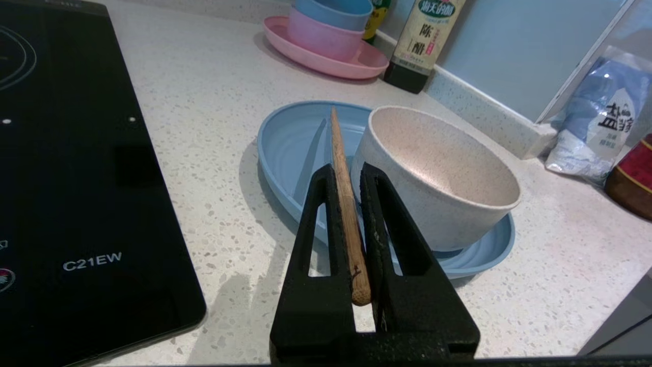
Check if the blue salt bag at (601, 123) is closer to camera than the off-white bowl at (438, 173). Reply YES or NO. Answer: NO
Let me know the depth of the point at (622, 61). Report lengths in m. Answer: About 0.423m from the camera.
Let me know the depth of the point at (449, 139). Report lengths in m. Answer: Estimated at 0.281m.
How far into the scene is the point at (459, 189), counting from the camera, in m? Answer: I'd say 0.280m.
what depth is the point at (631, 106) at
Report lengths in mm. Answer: 417mm or so.
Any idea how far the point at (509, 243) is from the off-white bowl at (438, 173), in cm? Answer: About 8.9cm apart.
